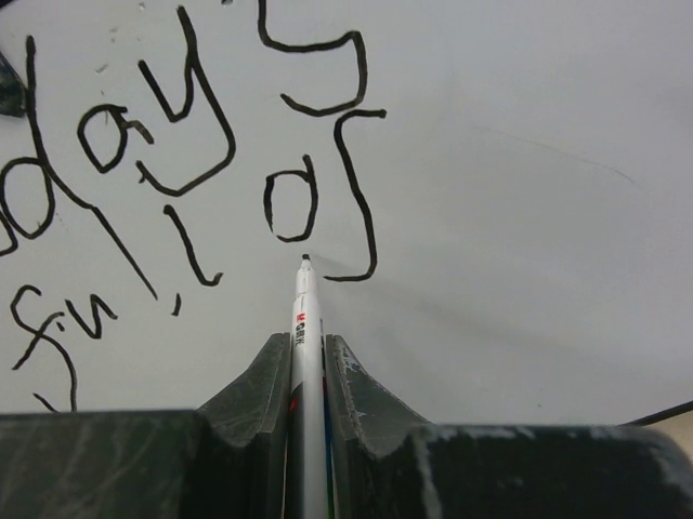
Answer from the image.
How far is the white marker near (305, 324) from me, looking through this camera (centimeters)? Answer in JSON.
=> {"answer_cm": 14.1}
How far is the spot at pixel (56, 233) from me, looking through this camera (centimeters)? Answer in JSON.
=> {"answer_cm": 17.9}
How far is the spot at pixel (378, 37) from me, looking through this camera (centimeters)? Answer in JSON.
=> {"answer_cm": 15.6}
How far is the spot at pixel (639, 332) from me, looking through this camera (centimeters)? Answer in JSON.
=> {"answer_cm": 20.7}
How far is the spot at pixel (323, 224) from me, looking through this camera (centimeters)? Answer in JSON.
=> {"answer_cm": 18.1}
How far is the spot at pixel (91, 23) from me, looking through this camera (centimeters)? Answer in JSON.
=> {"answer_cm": 15.0}
